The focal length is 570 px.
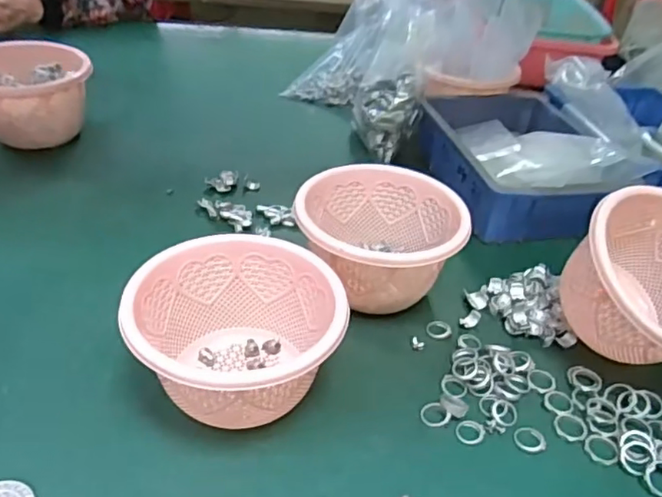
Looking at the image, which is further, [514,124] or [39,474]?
[514,124]

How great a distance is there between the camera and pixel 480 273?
1.904ft

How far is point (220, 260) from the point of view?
446mm

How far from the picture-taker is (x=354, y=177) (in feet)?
1.811

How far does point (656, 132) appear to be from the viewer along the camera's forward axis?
77.9cm

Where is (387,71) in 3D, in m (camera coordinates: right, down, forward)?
(0.073, -0.224, 0.758)

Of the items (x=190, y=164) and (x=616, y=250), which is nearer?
(x=616, y=250)

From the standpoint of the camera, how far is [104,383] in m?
0.431

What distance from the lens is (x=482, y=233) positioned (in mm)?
613

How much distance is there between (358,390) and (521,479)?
134mm

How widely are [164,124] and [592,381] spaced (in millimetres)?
614

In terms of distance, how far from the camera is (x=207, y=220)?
0.613 m

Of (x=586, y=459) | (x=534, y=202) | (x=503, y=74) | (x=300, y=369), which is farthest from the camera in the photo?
(x=503, y=74)

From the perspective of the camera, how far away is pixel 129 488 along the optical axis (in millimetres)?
359

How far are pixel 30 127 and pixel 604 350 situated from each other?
644 mm

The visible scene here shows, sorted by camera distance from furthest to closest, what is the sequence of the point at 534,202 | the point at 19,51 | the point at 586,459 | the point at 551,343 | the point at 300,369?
the point at 19,51 > the point at 534,202 > the point at 551,343 > the point at 586,459 > the point at 300,369

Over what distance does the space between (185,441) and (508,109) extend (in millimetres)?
605

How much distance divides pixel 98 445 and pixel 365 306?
0.234 metres

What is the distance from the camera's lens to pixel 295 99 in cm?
88.8

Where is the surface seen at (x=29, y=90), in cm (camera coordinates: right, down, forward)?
(-33.2, -17.1, 64.7)

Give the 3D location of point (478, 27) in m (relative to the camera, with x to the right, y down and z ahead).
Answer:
(0.184, -0.270, 0.739)

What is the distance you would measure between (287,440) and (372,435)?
0.207 ft

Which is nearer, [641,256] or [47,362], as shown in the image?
[47,362]
